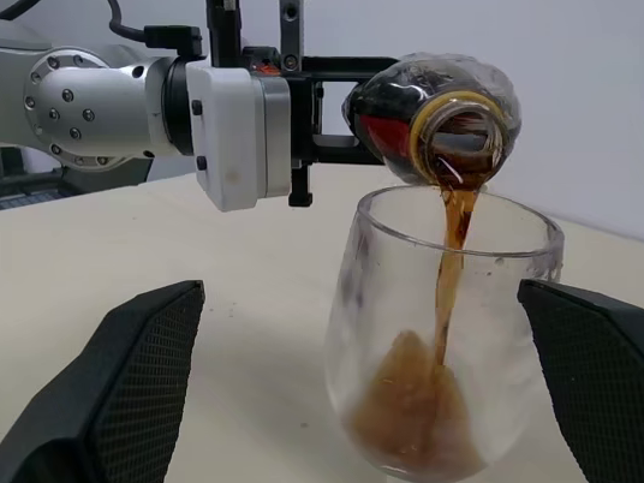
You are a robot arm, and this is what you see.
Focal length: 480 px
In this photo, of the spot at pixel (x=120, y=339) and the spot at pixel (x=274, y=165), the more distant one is the spot at pixel (x=274, y=165).
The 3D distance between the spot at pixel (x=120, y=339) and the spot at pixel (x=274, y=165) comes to 143 mm.
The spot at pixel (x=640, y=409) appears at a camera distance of 67 mm.
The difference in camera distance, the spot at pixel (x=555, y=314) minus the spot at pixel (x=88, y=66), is -134 mm.
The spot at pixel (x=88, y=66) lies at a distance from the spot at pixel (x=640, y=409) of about 248 mm.
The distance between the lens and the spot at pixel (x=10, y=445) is 56 mm.
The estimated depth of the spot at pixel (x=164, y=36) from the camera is 222 mm.
